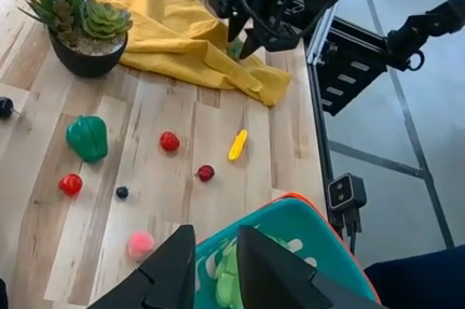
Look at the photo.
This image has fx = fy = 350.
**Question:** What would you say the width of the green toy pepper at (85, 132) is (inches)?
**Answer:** Somewhere near 1.8 in.

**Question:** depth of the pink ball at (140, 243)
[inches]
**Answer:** Somewhere near 15.0 in.

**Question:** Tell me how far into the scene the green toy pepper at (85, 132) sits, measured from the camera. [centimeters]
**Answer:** I'd say 40.2 cm.

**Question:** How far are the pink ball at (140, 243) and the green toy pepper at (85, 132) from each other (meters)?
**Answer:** Somewhere around 0.142 m.

